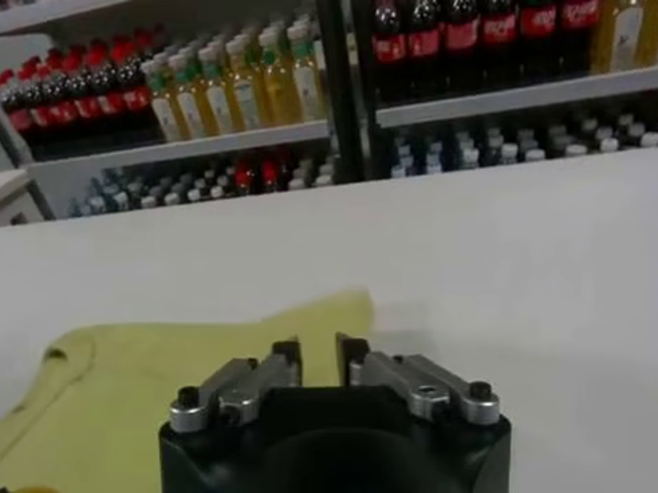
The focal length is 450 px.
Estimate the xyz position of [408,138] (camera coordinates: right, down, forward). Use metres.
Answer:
(0.212, -0.290, 1.212)

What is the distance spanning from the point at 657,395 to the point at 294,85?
2.986ft

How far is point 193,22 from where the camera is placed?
1236 mm

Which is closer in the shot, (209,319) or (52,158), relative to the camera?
(209,319)

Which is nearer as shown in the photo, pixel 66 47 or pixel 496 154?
pixel 496 154

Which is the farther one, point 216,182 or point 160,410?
point 216,182

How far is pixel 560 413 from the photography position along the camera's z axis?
0.257 meters

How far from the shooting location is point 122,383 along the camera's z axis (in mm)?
330

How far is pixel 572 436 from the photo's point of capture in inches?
9.64

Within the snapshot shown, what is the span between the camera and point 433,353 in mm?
310

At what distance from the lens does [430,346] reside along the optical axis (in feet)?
1.033

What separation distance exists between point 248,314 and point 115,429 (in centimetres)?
13.2

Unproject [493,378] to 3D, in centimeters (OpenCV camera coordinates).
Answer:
(10.4, 8.4, 28.4)

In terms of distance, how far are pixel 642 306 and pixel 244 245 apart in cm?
34.7

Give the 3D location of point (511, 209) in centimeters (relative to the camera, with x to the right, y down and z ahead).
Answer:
(17.6, -3.5, 43.8)

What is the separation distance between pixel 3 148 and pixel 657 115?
2347 mm

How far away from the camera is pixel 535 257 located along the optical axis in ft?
1.227

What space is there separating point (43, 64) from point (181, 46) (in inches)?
15.41

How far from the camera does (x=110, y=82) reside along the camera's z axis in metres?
1.054

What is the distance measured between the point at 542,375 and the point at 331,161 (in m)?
0.976

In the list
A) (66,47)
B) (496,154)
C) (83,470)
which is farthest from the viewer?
(66,47)

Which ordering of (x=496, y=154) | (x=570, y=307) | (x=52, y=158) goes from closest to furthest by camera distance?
(x=570, y=307), (x=496, y=154), (x=52, y=158)

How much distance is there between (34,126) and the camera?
3.750ft
